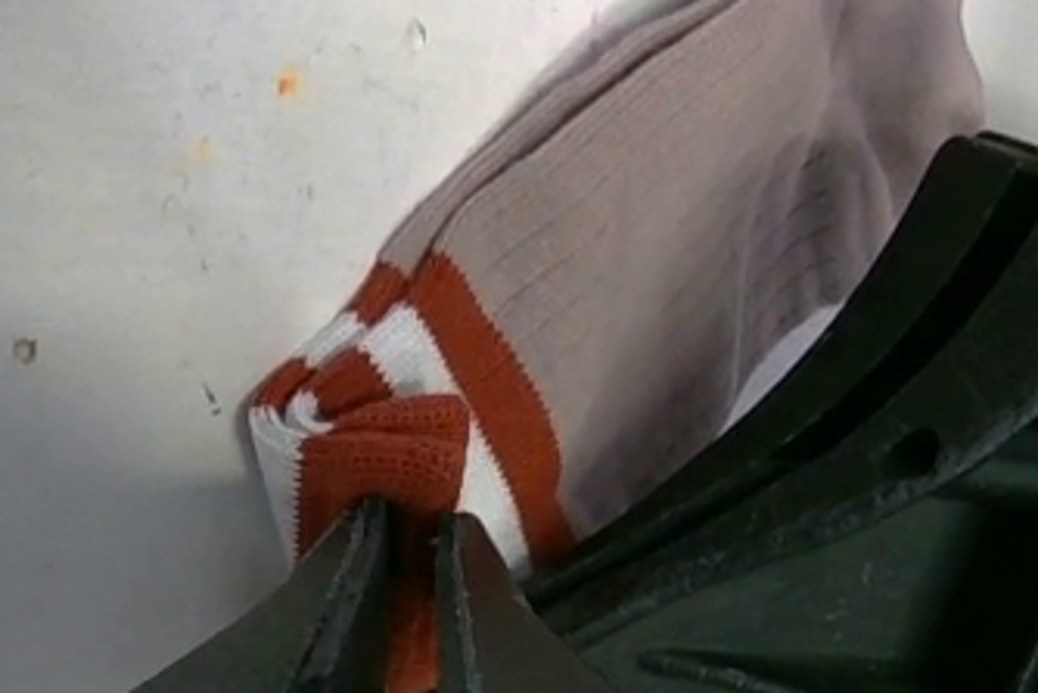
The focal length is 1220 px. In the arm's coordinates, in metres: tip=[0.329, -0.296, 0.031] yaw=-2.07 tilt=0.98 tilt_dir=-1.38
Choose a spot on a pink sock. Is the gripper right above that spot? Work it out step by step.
Pink sock: at (713, 166)
Going straight down, the gripper lands at: (410, 534)
Offset right in the picture ~ 0.081 m
Offset up in the picture ~ 0.035 m
Picture right, in the arm's axes = (cos(yaw), sin(yaw)) = (cos(-2.07), sin(-2.07)) = (-0.479, -0.878)
Picture up, in the arm's axes = (-sin(yaw), cos(yaw)) = (0.878, -0.479)
Move = offset right * picture right + offset up * picture up = 0.081 * (-0.479, -0.878) + 0.035 * (0.878, -0.479) = (-0.008, -0.088) m
Goal = tip + move = (0.329, -0.296) + (-0.008, -0.088) = (0.321, -0.384) m
Length of the move = sqrt((-0.008)**2 + (-0.088)**2) = 0.088 m
Lined up (within 0.02 m)? 0.088 >= 0.02, so no
